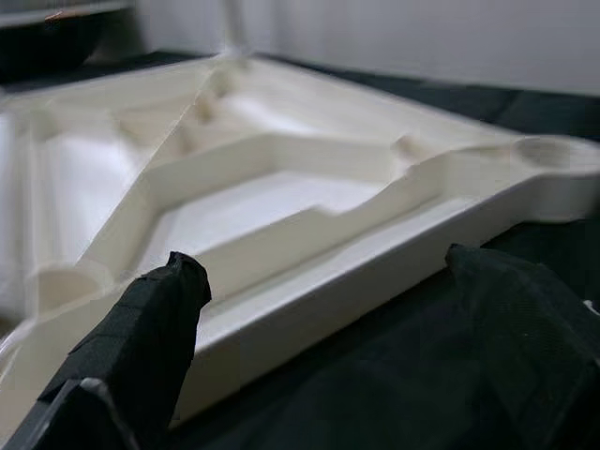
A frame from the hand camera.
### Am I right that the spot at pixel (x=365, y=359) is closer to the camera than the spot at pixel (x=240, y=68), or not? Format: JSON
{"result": true}

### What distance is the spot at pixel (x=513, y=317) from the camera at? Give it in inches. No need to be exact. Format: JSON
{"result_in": 3}

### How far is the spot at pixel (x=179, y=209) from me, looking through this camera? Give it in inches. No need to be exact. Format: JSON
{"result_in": 10}

